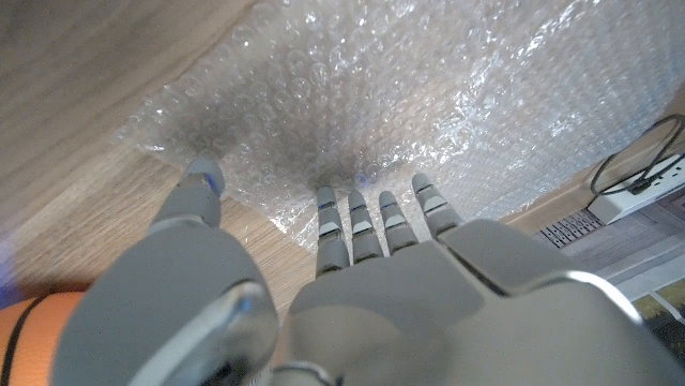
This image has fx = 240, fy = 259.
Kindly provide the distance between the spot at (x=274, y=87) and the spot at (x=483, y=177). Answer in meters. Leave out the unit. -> 0.242
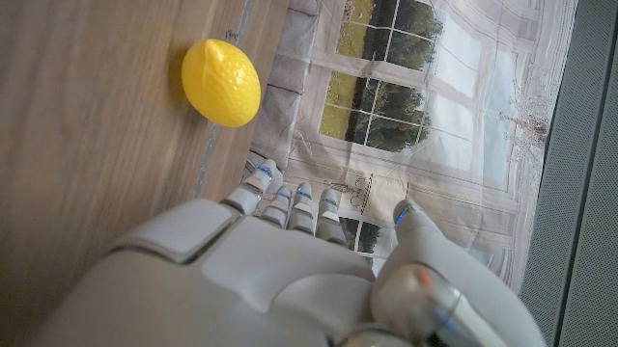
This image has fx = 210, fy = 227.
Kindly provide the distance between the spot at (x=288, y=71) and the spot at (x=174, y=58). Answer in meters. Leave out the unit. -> 0.413
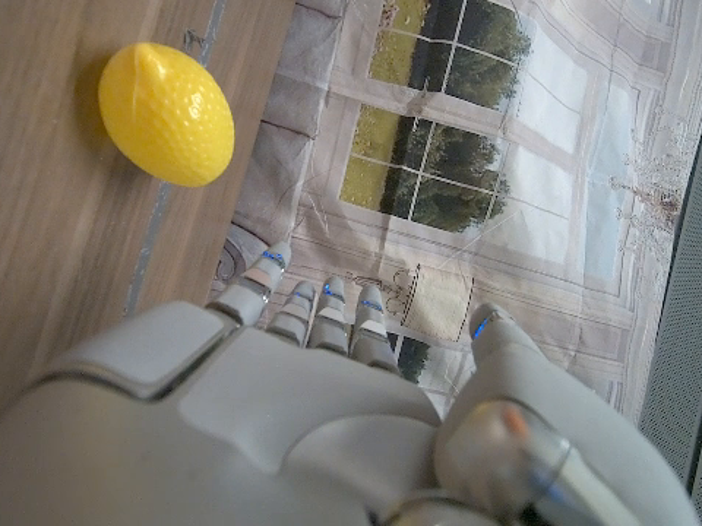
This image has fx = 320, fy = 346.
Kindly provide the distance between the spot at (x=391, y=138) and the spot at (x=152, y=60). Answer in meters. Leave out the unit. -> 0.438
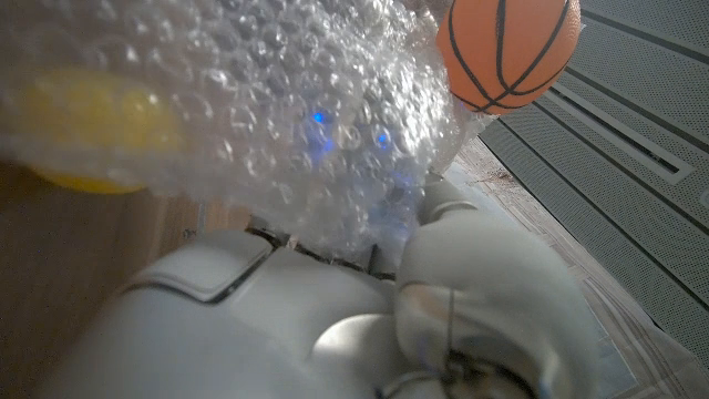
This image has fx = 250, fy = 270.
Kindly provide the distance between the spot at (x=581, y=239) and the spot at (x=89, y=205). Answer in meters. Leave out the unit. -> 0.997
